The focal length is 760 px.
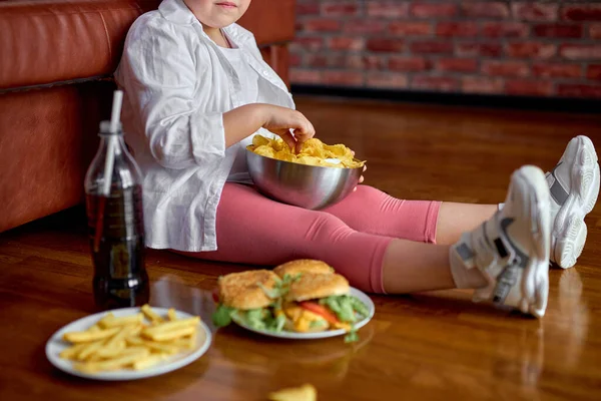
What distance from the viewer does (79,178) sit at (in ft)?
5.40

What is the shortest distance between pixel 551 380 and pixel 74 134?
1.06 meters

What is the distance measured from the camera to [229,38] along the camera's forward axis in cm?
170

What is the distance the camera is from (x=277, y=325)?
1.14 metres

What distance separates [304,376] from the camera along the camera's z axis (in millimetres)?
1067

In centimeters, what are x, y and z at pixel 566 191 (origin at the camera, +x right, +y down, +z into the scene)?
(52, -2, 150)

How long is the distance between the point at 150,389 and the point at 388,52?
9.69 feet

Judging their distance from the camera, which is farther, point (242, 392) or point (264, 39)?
point (264, 39)

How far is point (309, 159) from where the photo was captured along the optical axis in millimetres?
1439

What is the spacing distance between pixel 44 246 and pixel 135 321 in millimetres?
609

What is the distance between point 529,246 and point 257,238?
19.6 inches

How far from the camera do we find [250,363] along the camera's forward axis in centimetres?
111

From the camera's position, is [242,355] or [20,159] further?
[20,159]

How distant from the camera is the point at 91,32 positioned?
152 centimetres

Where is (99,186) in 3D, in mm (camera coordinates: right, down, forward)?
(-310, -21, 1175)

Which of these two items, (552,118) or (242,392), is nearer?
(242,392)

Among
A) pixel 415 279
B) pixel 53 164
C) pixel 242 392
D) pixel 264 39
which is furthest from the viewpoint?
pixel 264 39

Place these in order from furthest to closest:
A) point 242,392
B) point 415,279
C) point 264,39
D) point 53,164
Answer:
point 264,39, point 53,164, point 415,279, point 242,392

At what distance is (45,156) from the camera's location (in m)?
1.55

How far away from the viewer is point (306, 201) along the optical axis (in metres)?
1.45

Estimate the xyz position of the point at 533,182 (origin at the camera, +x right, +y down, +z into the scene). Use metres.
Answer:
(0.34, -0.03, 1.12)

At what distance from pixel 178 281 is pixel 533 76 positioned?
2.52 meters

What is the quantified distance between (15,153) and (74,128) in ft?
0.49
